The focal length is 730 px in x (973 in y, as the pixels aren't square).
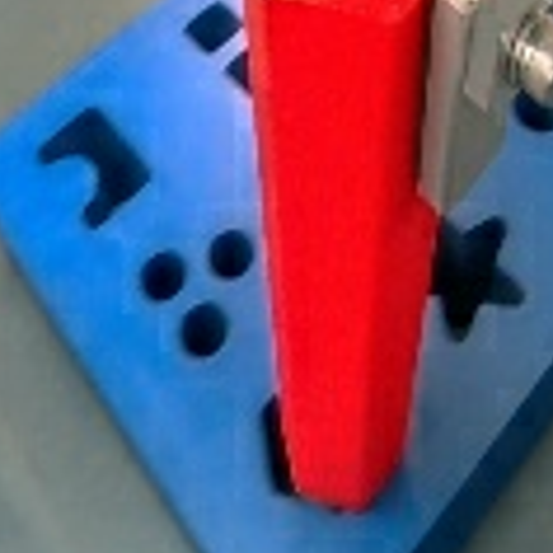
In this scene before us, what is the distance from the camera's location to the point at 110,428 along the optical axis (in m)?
0.316

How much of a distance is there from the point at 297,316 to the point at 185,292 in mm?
128

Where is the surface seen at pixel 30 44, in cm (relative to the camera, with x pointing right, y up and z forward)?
(-14.5, 10.4, 44.2)

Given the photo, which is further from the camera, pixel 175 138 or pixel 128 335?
pixel 175 138

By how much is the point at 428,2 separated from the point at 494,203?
0.606ft

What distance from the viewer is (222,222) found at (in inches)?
11.53

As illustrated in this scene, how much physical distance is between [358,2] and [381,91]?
0.012 m

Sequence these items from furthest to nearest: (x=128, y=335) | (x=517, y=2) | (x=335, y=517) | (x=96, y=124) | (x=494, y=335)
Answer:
(x=96, y=124)
(x=128, y=335)
(x=494, y=335)
(x=335, y=517)
(x=517, y=2)

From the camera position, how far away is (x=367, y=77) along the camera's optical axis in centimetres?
11.0

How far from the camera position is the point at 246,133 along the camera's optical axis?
313 millimetres

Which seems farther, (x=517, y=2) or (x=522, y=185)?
(x=522, y=185)

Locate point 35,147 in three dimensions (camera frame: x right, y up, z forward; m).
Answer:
(-0.105, 0.043, 0.327)

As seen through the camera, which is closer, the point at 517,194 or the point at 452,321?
the point at 517,194

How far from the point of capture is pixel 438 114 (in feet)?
0.380

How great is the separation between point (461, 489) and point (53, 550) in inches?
6.36

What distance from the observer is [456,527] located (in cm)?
25.0

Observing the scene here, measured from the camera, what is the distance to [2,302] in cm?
35.6

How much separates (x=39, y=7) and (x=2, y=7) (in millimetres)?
25

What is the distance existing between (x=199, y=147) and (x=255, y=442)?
0.356 ft

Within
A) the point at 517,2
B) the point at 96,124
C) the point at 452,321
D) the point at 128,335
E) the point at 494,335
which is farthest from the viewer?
the point at 96,124

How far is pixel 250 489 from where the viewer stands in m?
0.240

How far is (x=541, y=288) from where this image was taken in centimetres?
25.8

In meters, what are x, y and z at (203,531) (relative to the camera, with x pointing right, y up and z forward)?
(-0.022, -0.061, 0.236)
